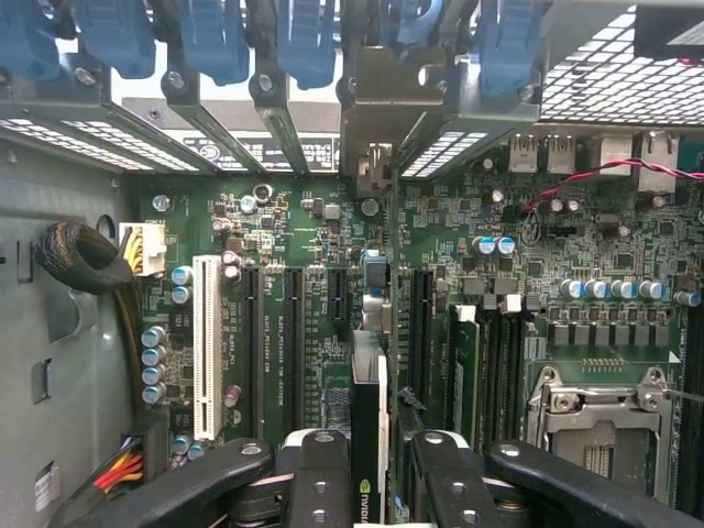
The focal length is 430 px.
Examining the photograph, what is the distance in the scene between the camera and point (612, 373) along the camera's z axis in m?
0.220

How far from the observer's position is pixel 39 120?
11.0 cm

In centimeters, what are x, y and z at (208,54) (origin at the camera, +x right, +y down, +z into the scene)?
(-2.9, -4.4, 8.8)

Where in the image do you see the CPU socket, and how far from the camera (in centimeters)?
(598, 413), 21.6 centimeters

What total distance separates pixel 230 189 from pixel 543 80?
0.149 m

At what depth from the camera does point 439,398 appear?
216 millimetres

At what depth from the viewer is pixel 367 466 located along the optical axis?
127 millimetres

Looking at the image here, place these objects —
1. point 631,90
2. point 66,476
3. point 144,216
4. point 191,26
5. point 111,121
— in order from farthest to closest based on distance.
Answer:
1. point 144,216
2. point 66,476
3. point 631,90
4. point 111,121
5. point 191,26

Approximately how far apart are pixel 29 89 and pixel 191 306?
0.126 meters

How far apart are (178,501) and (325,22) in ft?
0.318

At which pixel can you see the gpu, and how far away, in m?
(366,410), 0.127 m

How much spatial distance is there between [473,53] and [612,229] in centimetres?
15.5

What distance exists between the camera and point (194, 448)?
0.683ft

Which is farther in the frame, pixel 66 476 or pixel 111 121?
pixel 66 476

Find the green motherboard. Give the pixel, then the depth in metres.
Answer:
[297,220], 0.211 metres

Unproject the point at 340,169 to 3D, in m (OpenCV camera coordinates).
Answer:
(-0.005, -0.046, 0.199)

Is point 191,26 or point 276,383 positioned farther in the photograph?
point 276,383

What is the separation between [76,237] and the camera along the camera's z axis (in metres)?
0.152

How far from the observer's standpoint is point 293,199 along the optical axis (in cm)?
21.0

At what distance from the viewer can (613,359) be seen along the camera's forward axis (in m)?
0.219
